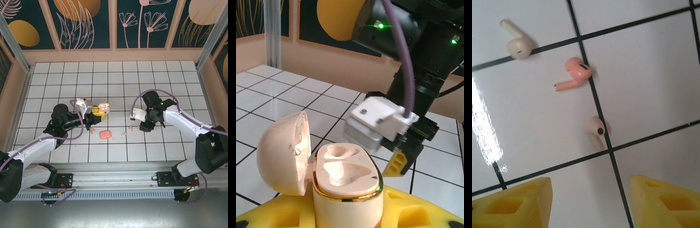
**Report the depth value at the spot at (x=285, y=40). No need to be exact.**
Around 32 inches.

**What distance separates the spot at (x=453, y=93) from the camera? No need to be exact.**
About 28 inches from the camera.

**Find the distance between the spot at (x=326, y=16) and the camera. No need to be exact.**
Maybe 29 inches.

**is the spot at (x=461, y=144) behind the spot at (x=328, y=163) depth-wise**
yep

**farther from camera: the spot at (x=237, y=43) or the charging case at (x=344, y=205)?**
The farther one is the spot at (x=237, y=43).

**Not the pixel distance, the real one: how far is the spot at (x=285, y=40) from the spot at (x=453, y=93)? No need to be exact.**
roughly 24 inches

